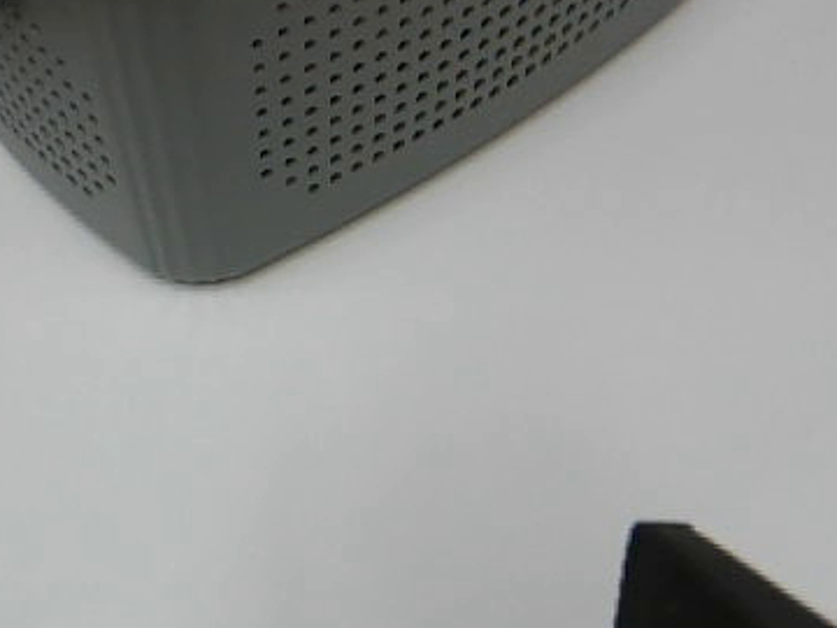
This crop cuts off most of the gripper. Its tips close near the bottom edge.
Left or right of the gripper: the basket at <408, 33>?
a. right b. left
a. right

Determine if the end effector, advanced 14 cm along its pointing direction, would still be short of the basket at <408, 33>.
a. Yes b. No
a. Yes

